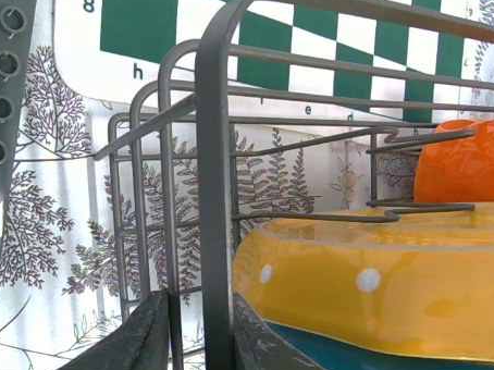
Operator: Toward which side of the frame must the chessboard @ (125, 16) be moved to get to the dish rack @ (219, 221)? Say left or right.
Options: left | right
Robot: right
Operator: Will moving the gripper forward by 0.055 m overshoot the chessboard @ (125, 16) at the fingertips?
Options: No | Yes
Robot: No
Operator: In the image, to move the dish rack @ (219, 221) to the chessboard @ (125, 16), is the direction down or up?
Options: up | down
Robot: up
Operator: hey, quick one: if someone slid the dish rack @ (219, 221) over to the chessboard @ (125, 16), would it be getting closer to the camera or farther from it?
Options: farther | closer
Robot: farther
